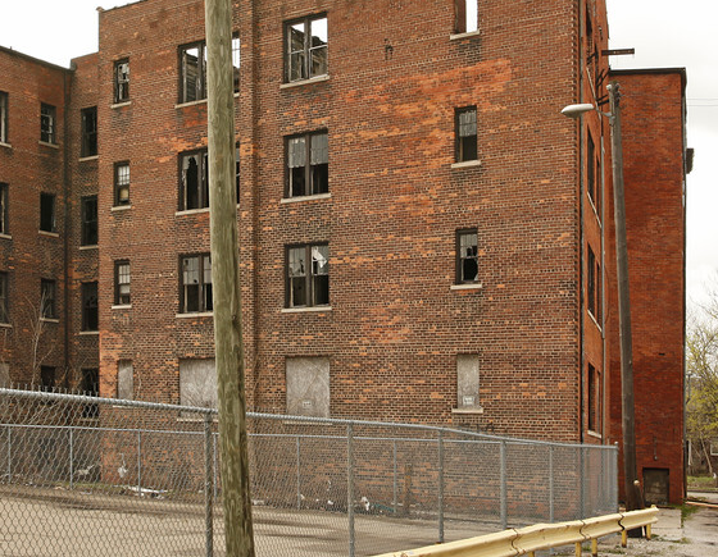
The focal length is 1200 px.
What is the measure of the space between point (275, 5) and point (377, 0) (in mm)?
3369

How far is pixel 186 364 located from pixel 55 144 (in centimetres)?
1233

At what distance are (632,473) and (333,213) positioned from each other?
34.3ft

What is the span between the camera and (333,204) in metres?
32.4

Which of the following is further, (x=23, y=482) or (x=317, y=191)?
(x=317, y=191)

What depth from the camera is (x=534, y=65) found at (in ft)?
97.0

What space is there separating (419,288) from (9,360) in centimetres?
1612

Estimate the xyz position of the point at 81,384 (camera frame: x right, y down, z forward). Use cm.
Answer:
(-974, 373, 4178)

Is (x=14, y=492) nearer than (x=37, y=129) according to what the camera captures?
Yes

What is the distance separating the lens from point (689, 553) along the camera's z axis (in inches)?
886

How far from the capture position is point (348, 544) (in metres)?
15.5

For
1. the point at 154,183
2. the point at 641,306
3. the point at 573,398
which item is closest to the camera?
the point at 573,398

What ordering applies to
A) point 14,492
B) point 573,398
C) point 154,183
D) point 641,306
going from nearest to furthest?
1. point 14,492
2. point 573,398
3. point 154,183
4. point 641,306

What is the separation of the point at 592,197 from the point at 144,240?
1333 cm

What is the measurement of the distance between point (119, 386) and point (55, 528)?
70.4 feet

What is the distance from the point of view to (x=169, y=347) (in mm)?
34775

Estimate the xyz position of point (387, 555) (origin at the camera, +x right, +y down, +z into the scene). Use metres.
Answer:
(0.26, 2.55, 11.36)

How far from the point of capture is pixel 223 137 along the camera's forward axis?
9.10 metres

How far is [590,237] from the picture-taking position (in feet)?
108

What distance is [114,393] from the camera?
36.5m

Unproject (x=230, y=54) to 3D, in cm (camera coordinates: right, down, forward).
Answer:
(-103, -180, 944)
